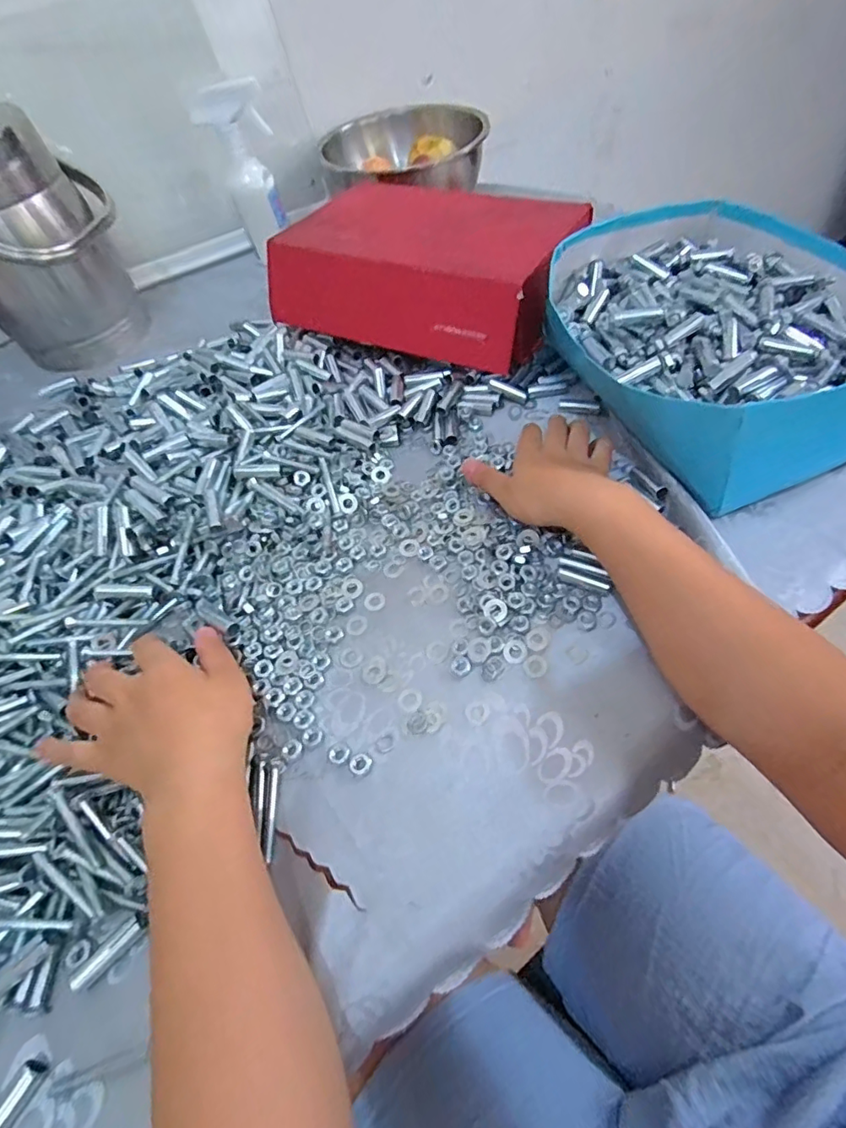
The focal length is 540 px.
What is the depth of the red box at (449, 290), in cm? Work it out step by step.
Endpoints: (265, 260), (548, 286)
Actual span ≈ 30.5 cm
Apparent span = √((548 − 265)² + (286 − 260)²) = 284 px
Depth = focal length × actual span ÷ apparent span = 540 × 30.5 ÷ 284 = 58.0 cm
